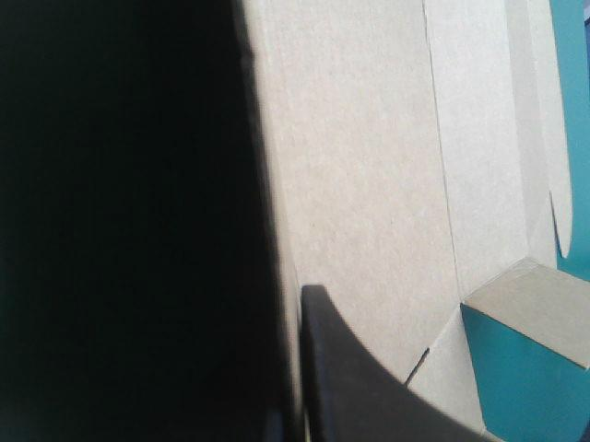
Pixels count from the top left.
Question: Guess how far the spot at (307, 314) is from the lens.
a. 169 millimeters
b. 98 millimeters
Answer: b.

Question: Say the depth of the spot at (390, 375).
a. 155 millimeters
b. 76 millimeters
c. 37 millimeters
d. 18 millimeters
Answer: b.

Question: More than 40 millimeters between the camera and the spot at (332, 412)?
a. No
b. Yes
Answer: b.

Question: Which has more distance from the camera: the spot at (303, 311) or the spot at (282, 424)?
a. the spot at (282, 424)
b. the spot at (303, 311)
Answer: b.

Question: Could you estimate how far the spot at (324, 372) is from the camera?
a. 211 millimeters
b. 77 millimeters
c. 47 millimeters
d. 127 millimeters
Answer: b.

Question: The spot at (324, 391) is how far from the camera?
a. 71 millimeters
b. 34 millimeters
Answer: a.

